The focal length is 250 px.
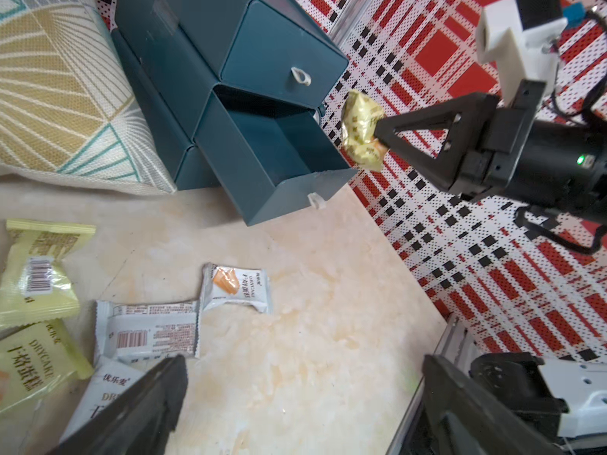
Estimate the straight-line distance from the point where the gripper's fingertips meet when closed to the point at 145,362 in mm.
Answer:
173

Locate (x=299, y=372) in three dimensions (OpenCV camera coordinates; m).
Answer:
(-0.004, 0.155, 0.296)

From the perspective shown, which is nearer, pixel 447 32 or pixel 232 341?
pixel 232 341

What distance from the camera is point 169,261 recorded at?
27.6 centimetres

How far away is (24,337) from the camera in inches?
6.73

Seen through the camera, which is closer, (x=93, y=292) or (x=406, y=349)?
(x=93, y=292)

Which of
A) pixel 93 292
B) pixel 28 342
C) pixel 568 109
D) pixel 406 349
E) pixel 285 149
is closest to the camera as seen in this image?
pixel 28 342

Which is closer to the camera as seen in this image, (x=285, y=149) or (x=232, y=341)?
(x=232, y=341)

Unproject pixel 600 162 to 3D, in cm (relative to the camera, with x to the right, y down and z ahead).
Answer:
(18.6, -3.8, 16.0)

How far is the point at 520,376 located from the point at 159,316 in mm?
395

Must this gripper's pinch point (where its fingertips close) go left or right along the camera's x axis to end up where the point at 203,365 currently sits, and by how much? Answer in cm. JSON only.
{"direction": "left", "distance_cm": 9.2}

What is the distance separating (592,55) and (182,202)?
2.368 ft

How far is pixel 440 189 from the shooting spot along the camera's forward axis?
21.7 centimetres

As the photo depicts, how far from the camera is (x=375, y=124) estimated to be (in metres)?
0.231

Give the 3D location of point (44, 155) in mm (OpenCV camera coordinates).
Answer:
(-176, -46, 172)

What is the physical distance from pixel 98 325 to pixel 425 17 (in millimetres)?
805

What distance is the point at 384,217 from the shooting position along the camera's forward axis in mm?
717

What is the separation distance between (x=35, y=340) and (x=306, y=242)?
13.03 inches

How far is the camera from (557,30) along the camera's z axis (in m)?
0.178

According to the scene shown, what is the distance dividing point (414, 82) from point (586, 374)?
60.0 cm

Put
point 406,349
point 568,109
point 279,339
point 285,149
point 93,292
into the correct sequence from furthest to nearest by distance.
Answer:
point 568,109, point 406,349, point 285,149, point 279,339, point 93,292

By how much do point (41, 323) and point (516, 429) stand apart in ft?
0.863

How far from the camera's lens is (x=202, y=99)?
0.833ft

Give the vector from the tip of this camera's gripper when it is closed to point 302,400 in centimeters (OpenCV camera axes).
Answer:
(-0.1, 12.6, 18.3)

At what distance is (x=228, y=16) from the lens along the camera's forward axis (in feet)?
0.706

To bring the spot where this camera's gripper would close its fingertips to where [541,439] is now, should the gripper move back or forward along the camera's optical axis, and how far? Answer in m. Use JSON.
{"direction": "back", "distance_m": 0.037}

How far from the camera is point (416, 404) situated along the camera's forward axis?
1.234ft
